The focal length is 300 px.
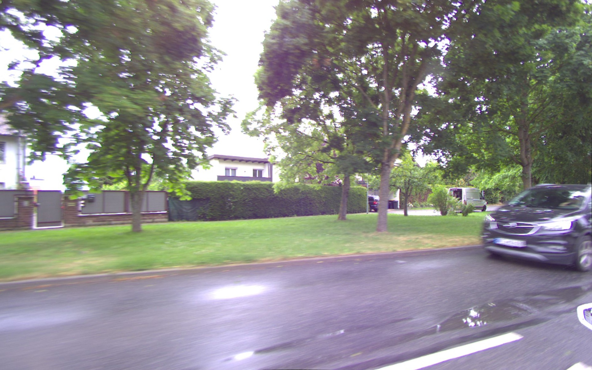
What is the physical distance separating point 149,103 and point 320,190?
20.3m

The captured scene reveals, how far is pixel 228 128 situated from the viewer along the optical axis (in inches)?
470

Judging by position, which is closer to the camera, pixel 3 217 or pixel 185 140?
pixel 185 140

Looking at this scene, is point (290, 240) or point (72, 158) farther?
point (72, 158)

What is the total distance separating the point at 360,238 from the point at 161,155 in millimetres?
8086

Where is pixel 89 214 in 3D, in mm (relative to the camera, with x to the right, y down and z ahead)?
(-11287, 1393, 16427)

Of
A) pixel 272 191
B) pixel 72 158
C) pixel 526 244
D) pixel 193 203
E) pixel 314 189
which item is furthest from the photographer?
pixel 314 189

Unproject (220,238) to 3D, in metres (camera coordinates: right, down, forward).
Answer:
(-2.14, 1.36, 8.33)

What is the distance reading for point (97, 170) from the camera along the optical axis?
12.8 meters

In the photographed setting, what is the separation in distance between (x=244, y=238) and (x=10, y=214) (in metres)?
13.8

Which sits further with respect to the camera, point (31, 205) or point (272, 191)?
point (272, 191)

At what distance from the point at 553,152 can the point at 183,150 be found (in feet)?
72.5

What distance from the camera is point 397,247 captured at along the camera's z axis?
7.12 metres

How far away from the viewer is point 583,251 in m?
5.89

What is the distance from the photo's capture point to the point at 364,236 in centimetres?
890

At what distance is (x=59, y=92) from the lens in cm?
692

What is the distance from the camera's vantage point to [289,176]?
1852cm

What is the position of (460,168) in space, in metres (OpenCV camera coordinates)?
(8.56, -0.94, 16.06)

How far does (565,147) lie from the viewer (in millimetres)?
17382

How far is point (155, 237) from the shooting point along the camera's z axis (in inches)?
386

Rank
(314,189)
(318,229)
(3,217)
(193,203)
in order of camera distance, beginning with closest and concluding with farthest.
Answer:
(318,229) < (3,217) < (193,203) < (314,189)

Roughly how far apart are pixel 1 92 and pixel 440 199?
2461 cm

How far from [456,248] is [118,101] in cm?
816
